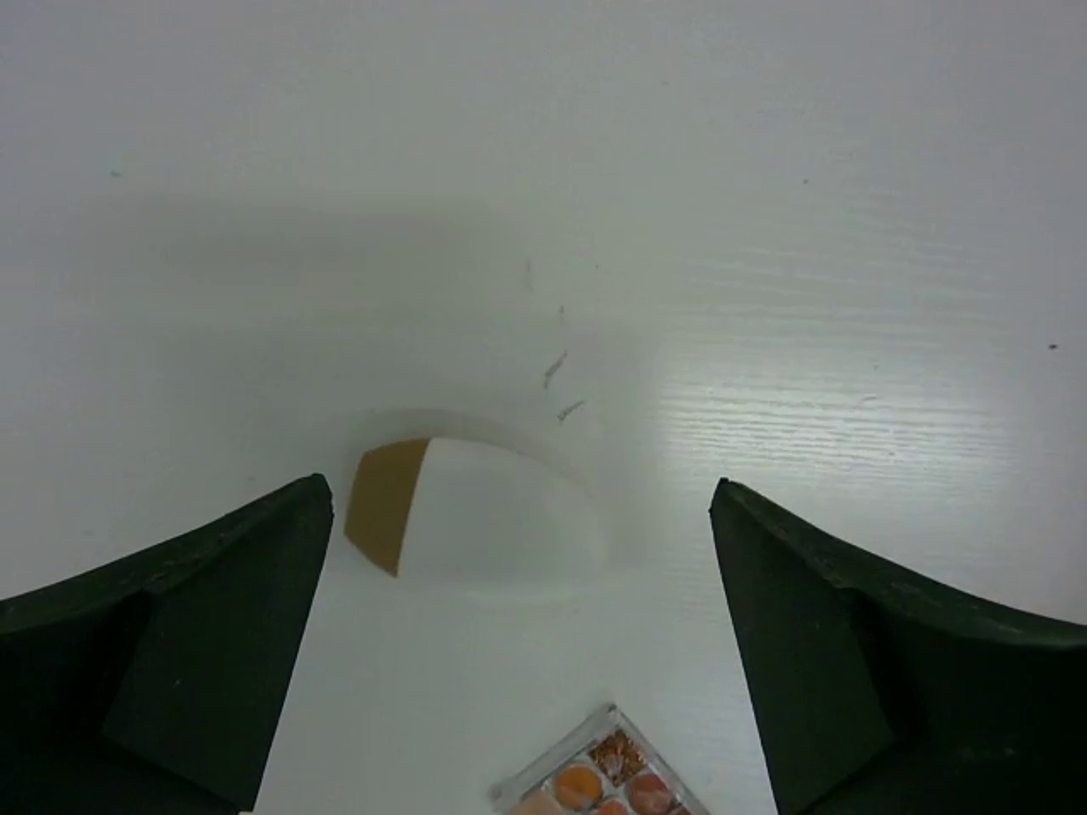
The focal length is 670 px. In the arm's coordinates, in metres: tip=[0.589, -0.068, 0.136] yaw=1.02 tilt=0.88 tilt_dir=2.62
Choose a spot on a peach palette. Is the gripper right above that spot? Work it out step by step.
Peach palette: at (602, 771)
Going straight down, the gripper lands at: (543, 457)
Gap right in the picture ≈ 0.022 m
Gap up in the picture ≈ -0.128 m
Picture right, in the arm's axes = (cos(yaw), sin(yaw)) = (cos(1.02), sin(1.02)) = (0.523, 0.852)
Picture up, in the arm's axes = (-sin(yaw), cos(yaw)) = (-0.852, 0.523)
Move = gap right × picture right + gap up × picture up = 0.022 × (0.523, 0.852) + (-0.128) × (-0.852, 0.523) = (0.121, -0.048) m
Target = tip + move = (0.589, -0.068) + (0.121, -0.048) = (0.710, -0.116) m
Distance to move = √(0.121² + (-0.048)²) = 0.130 m
Lined up (within 0.02 m)? 0.130 ≥ 0.02, so no
